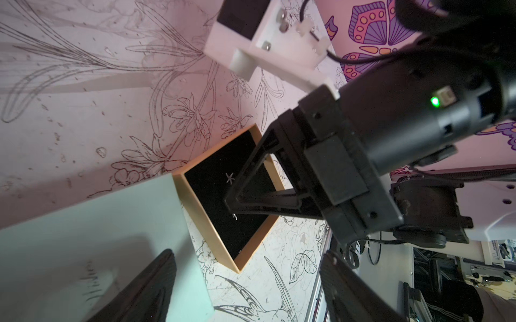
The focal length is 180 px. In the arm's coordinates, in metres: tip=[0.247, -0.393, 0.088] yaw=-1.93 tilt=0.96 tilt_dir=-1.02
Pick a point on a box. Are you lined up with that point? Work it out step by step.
Box: pixel (233, 235)
Going straight down, the gripper lands at: (188, 240)
Error right in the picture: about 0.034 m
Error up in the picture: about 0.002 m
Picture right, in the arm's axes = (cos(yaw), sin(yaw)) = (cos(-1.93), sin(-1.93)) = (-0.352, -0.936)
Picture up, in the arm's axes = (-sin(yaw), cos(yaw)) = (0.936, -0.352)
Move = error right * picture right + error up * picture up = 0.034 * (-0.352, -0.936) + 0.002 * (0.936, -0.352) = (-0.010, -0.033) m
New position = tip + move = (0.247, -0.393) + (-0.010, -0.033) = (0.237, -0.426) m
Distance to move = sqrt((-0.010)^2 + (-0.033)^2) = 0.034 m
Lined up (within 0.02 m)? 0.034 >= 0.02, so no
